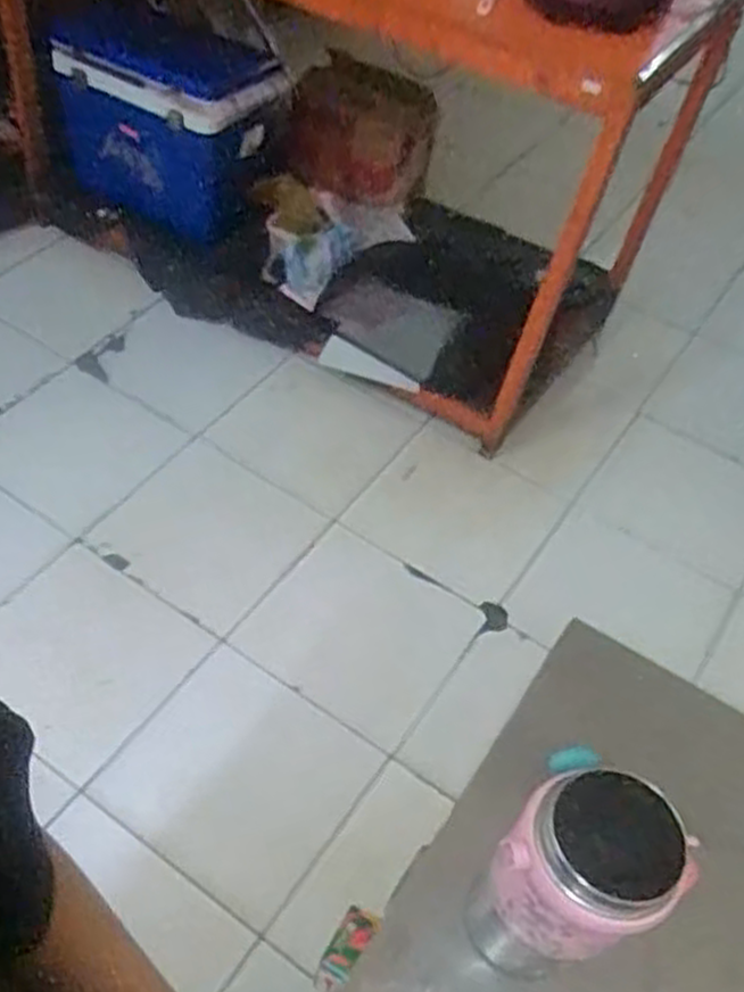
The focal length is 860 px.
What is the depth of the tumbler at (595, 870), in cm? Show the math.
Opposite edges: (645, 780), (515, 977)
Real size ≈ 16.2 cm
Size in pixels = √((645 − 515)² + (977 − 780)²) = 236 px
Distance = focal length × real size / size in pixels = 860 × 16.2 / 236 = 59.0 cm
